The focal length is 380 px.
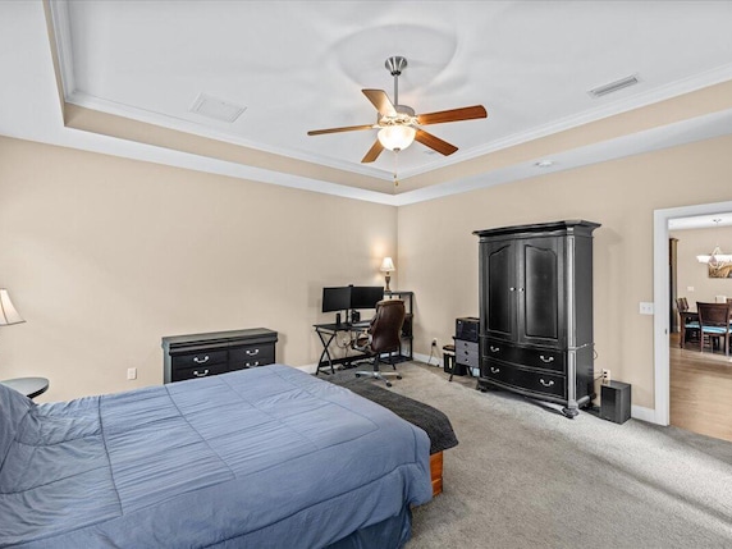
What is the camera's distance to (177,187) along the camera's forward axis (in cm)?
431

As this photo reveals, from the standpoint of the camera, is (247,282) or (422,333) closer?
(247,282)

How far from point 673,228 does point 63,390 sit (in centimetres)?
1201

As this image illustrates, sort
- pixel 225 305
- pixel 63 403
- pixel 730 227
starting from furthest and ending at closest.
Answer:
pixel 730 227
pixel 225 305
pixel 63 403

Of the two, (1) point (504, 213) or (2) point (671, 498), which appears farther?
(1) point (504, 213)

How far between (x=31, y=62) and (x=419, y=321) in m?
5.36

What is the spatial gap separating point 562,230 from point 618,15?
1.97 meters

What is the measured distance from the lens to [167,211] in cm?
424

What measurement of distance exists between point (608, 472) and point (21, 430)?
143 inches

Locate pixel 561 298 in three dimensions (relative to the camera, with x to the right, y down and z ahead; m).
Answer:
(1.97, 0.25, 3.88)

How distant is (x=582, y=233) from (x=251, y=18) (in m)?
3.56

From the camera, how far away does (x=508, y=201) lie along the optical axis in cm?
503

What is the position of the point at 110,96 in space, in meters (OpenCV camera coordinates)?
(-2.20, -1.53, 3.25)

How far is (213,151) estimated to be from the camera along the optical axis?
4072mm

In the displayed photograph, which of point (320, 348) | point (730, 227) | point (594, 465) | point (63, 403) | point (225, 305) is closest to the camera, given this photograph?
point (63, 403)

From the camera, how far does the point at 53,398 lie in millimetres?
3591

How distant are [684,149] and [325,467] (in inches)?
165

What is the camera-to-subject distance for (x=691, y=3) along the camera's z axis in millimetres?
2234

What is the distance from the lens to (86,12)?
2249 mm

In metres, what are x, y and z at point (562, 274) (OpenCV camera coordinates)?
(1.98, 0.00, 3.88)

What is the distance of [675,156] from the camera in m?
3.65

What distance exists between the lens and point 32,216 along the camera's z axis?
3471mm
